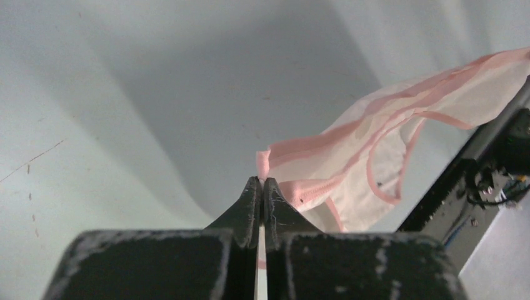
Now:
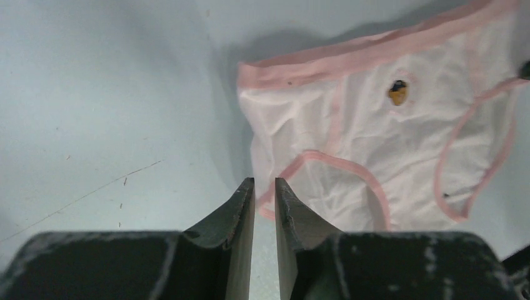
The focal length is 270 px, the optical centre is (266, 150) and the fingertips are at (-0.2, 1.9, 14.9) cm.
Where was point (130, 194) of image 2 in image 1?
[37, 181]
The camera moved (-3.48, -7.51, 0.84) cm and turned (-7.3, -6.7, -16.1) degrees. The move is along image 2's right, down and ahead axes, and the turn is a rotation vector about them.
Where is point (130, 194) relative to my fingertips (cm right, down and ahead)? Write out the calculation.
In image 1: (37, 181)
Lens distortion: small
Corrected for the turn = (37, 181) rotated by (7.3, 6.7, 16.1) degrees = (90, 90)
Parallax in y = 90 - 194 = -104 px
Pixels from centre = 90 - 150 = -60 px
Depth = (focal length * move down - pixels from centre * move ahead) / parallax = (270 * (-7.51) - (-60) * 0.84) / (-104) = (-2027.7 - (-50.4)) / (-104) = -1977.3 / (-104) = 19.0 cm
Right of the camera = (x - centre x) * depth / focal length = (130 - 266) * 19.0 / 270 = -9.6 cm
Down from the camera = (y - centre y) * depth / focal length = (194 - 150) * 19.0 / 270 = 3.1 cm
From the fingertips = (right, down, depth) - fingertips = (-9.6, 3.1, 19.0) - (-0.2, 1.9, 14.9) = (-9.4, 1.2, 4.1) cm
Is that point where the fingertips would close? no
